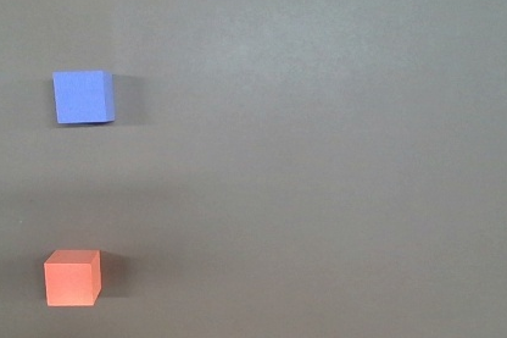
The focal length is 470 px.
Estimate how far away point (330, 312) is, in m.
0.704
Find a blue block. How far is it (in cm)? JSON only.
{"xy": [83, 92], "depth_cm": 56.6}
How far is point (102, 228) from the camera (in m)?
0.668
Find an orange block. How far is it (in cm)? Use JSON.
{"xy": [73, 272], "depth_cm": 62.3}
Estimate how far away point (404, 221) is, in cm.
67.0
